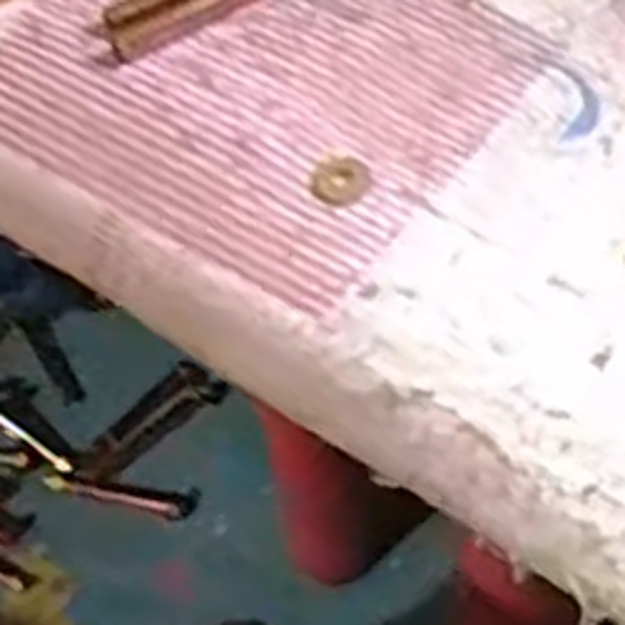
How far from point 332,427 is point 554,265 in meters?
0.102

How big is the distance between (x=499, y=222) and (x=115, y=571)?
0.590 m

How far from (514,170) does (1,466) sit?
0.637 metres

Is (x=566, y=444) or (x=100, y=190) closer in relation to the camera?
(x=566, y=444)

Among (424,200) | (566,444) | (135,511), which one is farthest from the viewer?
(135,511)

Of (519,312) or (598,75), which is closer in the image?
(519,312)

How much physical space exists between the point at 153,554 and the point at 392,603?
0.183 meters

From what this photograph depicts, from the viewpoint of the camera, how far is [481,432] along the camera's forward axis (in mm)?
483

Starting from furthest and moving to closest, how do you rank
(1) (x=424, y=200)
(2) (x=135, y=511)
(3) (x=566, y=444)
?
(2) (x=135, y=511) > (1) (x=424, y=200) > (3) (x=566, y=444)

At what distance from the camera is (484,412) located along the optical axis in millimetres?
487

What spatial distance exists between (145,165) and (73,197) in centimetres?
3.2

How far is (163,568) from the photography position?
104.2 centimetres

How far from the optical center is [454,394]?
1.616 feet

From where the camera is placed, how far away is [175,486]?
106.8 centimetres

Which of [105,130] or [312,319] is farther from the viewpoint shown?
[105,130]

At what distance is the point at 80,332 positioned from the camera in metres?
1.164

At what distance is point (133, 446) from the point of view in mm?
1093

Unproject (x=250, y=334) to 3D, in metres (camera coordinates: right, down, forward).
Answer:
(-0.023, 0.008, 0.529)

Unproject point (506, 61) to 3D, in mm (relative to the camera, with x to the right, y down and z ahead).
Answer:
(81, -105, 590)

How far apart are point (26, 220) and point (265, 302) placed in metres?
0.123

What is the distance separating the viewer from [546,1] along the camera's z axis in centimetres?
60.7

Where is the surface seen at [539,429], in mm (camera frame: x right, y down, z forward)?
(78, 40, 480)

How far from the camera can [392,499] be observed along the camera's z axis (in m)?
1.012
